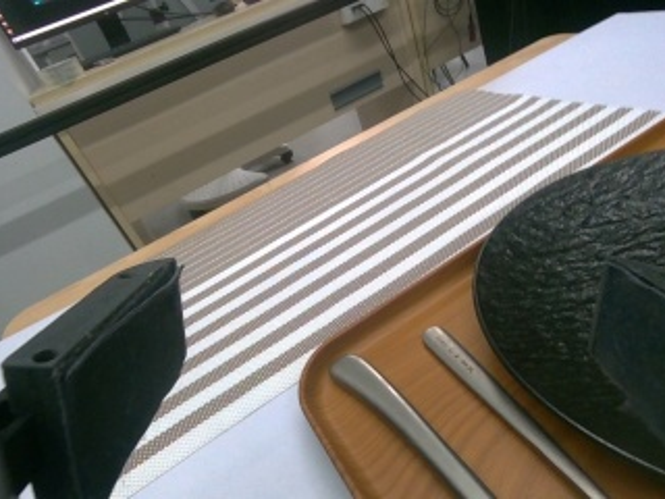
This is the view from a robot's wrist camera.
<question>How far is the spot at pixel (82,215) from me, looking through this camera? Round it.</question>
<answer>130 cm</answer>
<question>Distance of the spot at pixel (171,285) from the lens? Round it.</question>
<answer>9 cm</answer>
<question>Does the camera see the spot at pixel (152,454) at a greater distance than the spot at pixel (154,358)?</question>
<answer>Yep</answer>
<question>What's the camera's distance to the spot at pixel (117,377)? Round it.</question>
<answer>7 cm</answer>
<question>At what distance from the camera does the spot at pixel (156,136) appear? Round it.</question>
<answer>134 cm</answer>
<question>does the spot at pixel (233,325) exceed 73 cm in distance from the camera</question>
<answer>Nope</answer>
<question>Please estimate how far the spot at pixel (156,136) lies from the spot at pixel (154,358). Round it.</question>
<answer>139 cm</answer>
